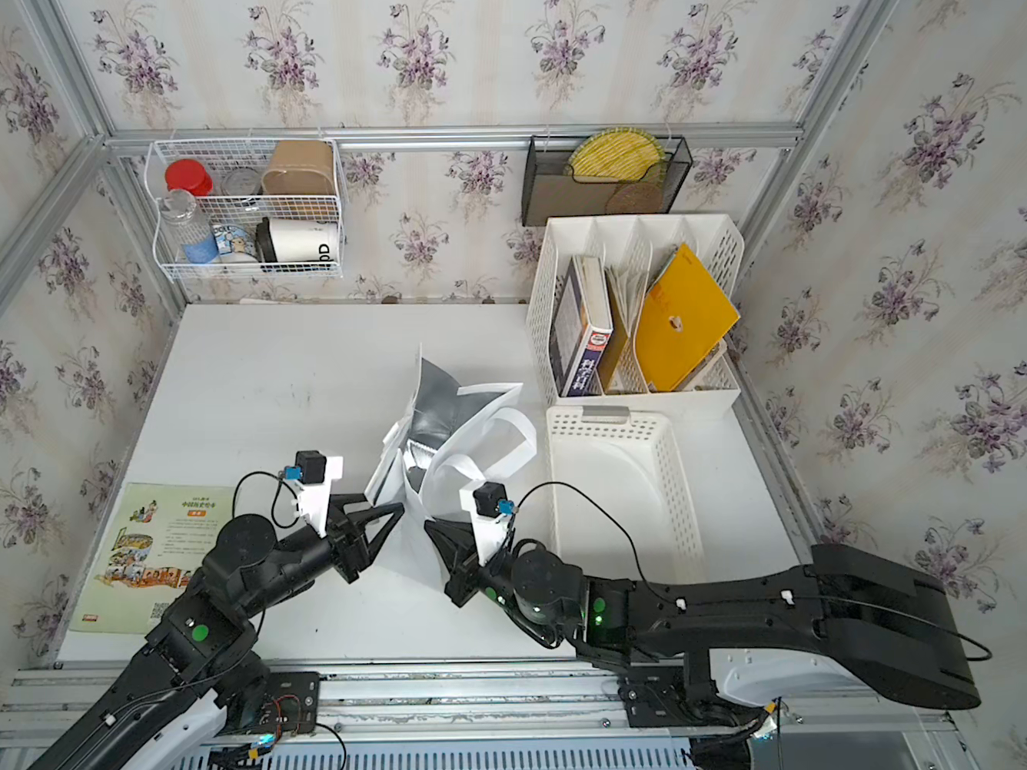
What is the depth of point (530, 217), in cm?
100.3
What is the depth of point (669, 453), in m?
0.927
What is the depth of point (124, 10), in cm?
82.9
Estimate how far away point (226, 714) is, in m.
0.629
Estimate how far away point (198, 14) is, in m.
0.840
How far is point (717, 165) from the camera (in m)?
1.034
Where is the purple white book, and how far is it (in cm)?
(578, 341), 89.0 cm
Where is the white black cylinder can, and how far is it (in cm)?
(292, 240), 95.1 cm
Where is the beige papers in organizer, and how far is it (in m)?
(629, 287), 0.930 m
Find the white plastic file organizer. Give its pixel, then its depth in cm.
(628, 313), 89.4 cm
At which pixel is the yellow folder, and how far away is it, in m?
(685, 315), 0.988 m
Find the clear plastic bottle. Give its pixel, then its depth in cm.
(187, 234), 92.8 cm
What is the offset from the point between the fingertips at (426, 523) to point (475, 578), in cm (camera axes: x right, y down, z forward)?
5.8, 4.0, -7.7
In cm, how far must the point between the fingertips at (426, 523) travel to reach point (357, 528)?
13.2
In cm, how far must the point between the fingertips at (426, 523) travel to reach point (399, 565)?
15.4
